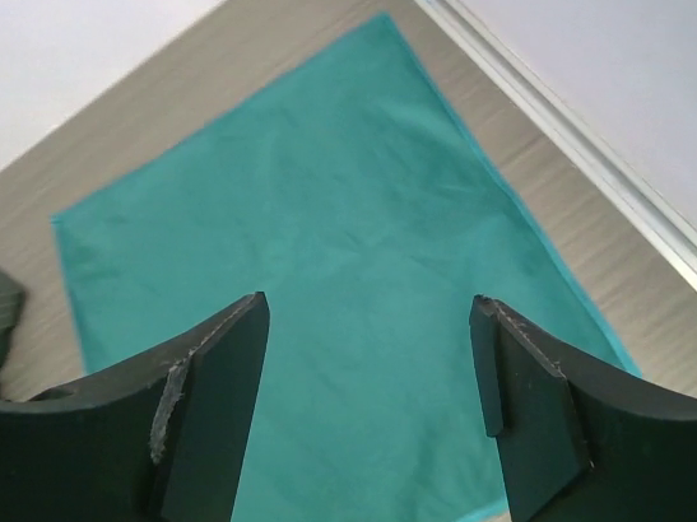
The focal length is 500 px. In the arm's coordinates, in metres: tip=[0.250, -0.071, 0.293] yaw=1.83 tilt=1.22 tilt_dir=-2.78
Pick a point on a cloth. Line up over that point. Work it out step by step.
Cloth: pixel (342, 196)
Going straight down, the gripper lands at: (468, 380)
Error right in the picture ≈ -0.112 m
Error up in the picture ≈ 0.175 m
Picture right, in the arm's axes = (cos(yaw), sin(yaw)) = (cos(1.83), sin(1.83)) = (-0.256, 0.967)
Picture up, in the arm's axes = (-sin(yaw), cos(yaw)) = (-0.967, -0.256)
Move = error right * picture right + error up * picture up = -0.112 * (-0.256, 0.967) + 0.175 * (-0.967, -0.256) = (-0.141, -0.153) m
Goal = tip + move = (0.250, -0.071) + (-0.141, -0.153) = (0.109, -0.224) m
Distance to move = sqrt((-0.141)^2 + (-0.153)^2) = 0.208 m
Lined up already (within 0.02 m)? 0.208 >= 0.02, so no
